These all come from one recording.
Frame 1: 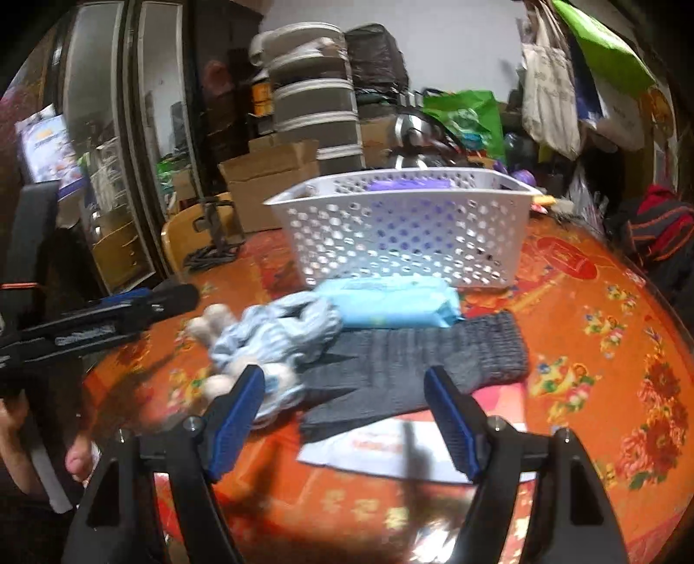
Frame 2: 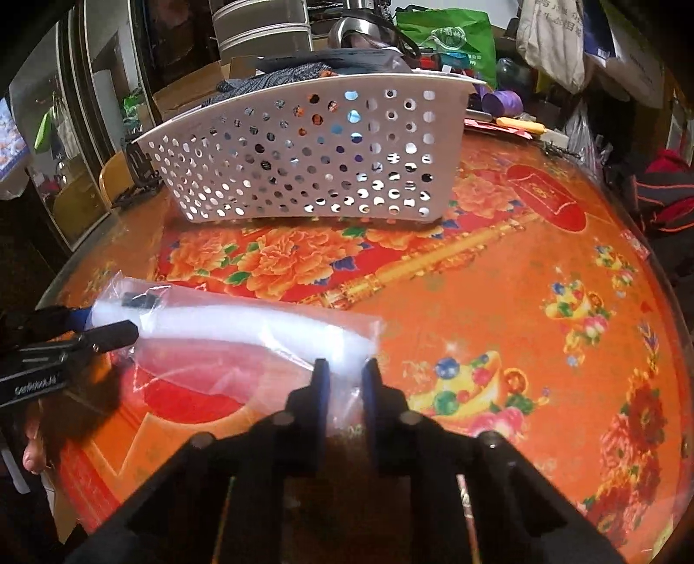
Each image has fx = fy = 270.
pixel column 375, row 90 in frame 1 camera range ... 86.6 cm
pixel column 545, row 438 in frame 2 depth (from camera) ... 9.6 cm
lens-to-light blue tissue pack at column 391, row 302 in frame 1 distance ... 22.3 cm
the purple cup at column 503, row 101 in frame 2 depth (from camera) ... 35.9 cm
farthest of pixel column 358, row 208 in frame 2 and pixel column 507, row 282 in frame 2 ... pixel column 358, row 208 in frame 2
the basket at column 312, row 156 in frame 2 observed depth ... 16.6 cm
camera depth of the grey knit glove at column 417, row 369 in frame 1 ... 17.1 cm
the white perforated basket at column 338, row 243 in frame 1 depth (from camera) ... 28.1 cm
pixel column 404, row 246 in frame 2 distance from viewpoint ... 19.8 cm
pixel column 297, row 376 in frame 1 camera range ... 17.5 cm
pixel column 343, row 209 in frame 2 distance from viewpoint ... 20.6 cm
